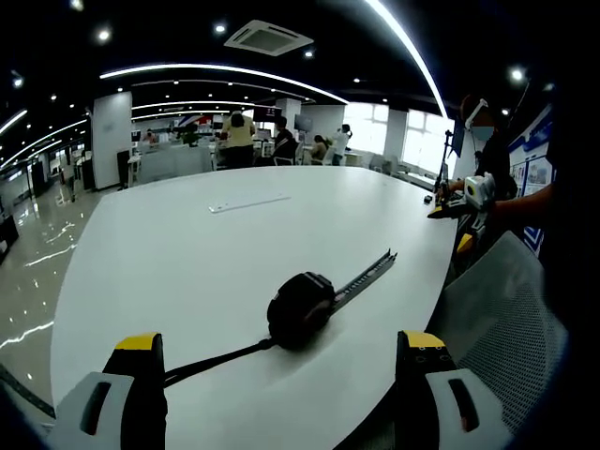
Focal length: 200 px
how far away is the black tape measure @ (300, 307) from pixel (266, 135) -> I'd say 216.6 inches.
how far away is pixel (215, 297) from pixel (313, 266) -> I'd say 7.2 inches.
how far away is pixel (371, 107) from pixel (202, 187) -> I'd say 261.0 inches.
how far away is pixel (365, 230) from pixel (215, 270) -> I'd say 15.6 inches.
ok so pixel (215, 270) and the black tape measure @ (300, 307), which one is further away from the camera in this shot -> I'd go with pixel (215, 270).
